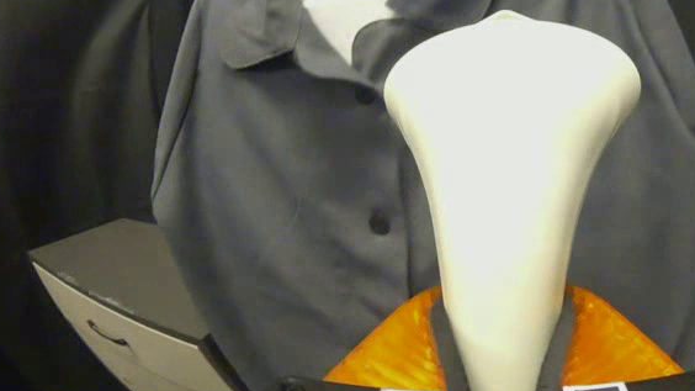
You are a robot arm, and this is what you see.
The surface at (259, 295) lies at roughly 33.0 centimeters from the camera.
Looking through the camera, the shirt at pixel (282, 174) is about 29.8 centimeters away.
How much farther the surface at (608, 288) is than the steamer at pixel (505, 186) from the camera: 10.4 centimeters.
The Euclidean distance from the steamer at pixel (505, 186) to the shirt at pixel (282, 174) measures 20.8 centimeters.
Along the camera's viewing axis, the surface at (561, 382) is 7.8 centimeters out.
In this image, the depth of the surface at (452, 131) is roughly 12.5 centimeters.
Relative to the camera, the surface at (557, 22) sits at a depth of 20.1 centimeters.
